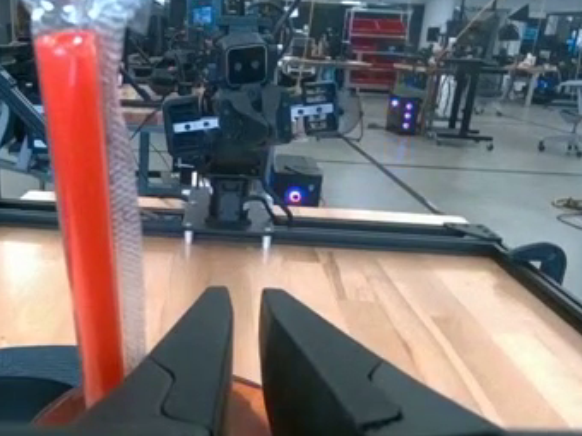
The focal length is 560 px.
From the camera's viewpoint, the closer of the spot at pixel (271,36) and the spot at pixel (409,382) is the spot at pixel (409,382).
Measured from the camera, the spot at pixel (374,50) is 473.2 cm away.
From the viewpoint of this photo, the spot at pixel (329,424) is 6.9 cm away.
